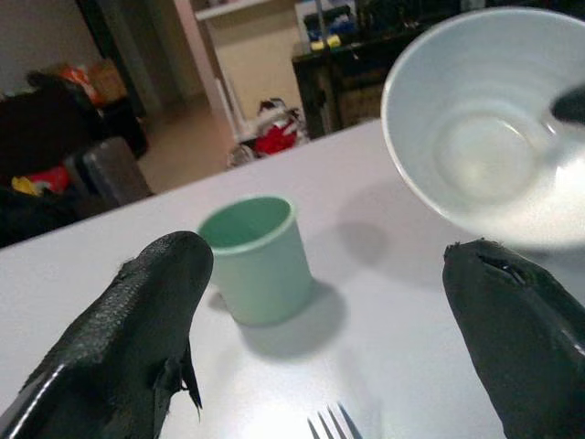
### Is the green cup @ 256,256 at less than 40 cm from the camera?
yes

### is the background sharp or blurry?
Blurry.

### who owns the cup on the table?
Can't tell who owns it from the photo.

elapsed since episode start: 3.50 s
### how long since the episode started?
3.50 s

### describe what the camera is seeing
Two dark gripper fingers over a white table with a pale green cup, a white bowl at the upper right and fork tines at the bottom edge, with a cluttered room behind.

